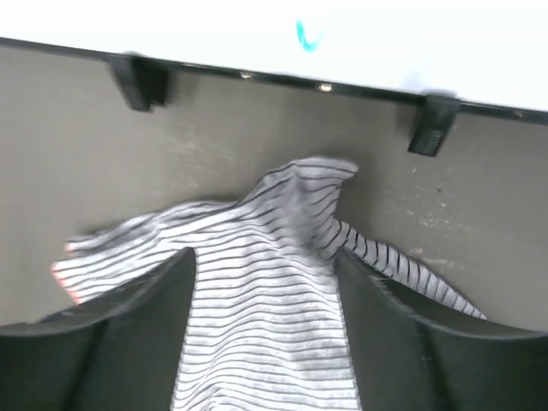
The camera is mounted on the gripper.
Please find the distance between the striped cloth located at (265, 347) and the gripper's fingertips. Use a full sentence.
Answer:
Distance from the claw tips to the striped cloth located at (265, 347) is estimated at 10.9 centimetres.
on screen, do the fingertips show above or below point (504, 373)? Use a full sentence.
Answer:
The fingertips appear above point (504, 373) in the photo.
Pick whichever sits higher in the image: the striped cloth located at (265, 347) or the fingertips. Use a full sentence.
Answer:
In the image, the fingertips appear higher than the striped cloth located at (265, 347).
